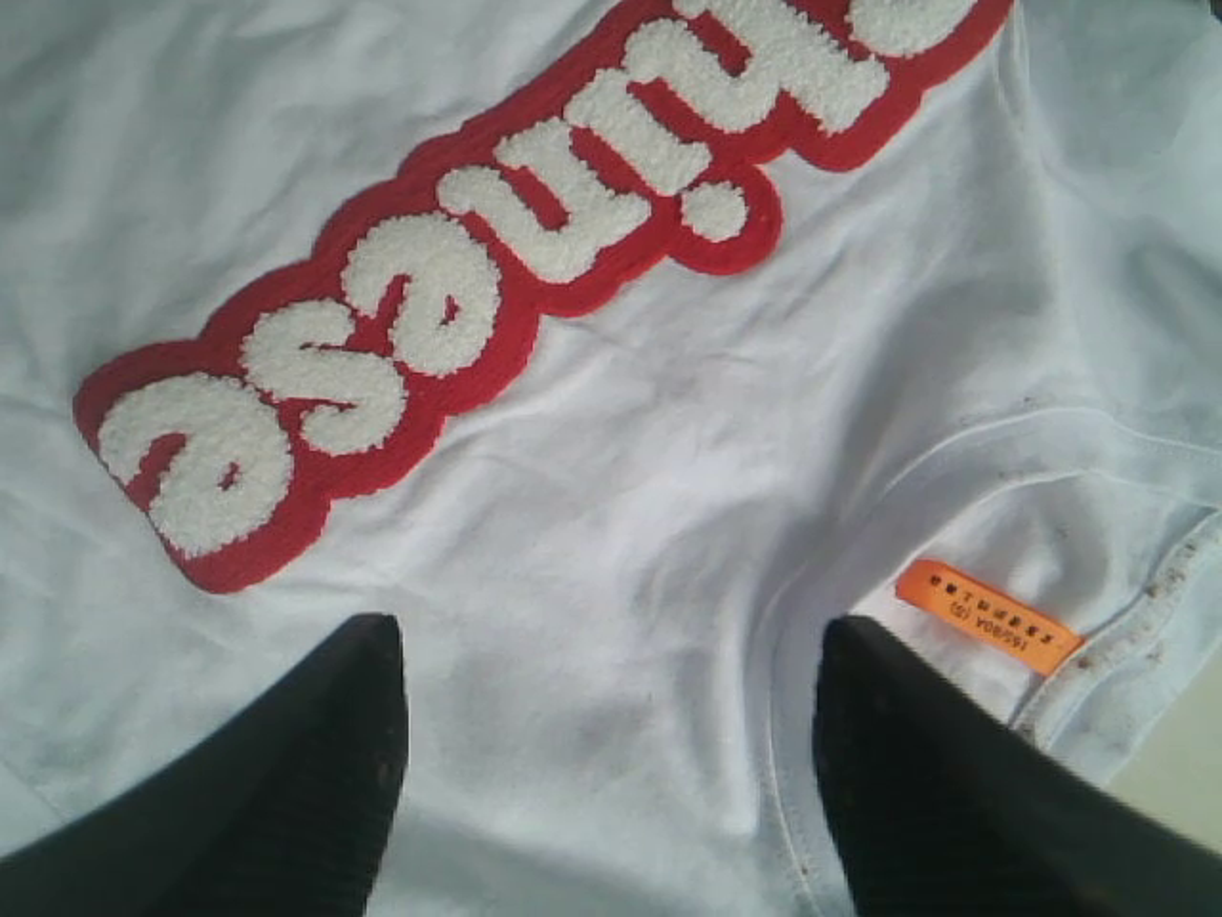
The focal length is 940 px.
**How long is the orange tag seen at (936, 587) in actual size? I need it in inches. Return JSON.**
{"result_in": 1.9}

**gripper aperture needed for the orange tag seen at (936, 587)? I need it in inches. Return JSON.**
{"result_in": 0.5}

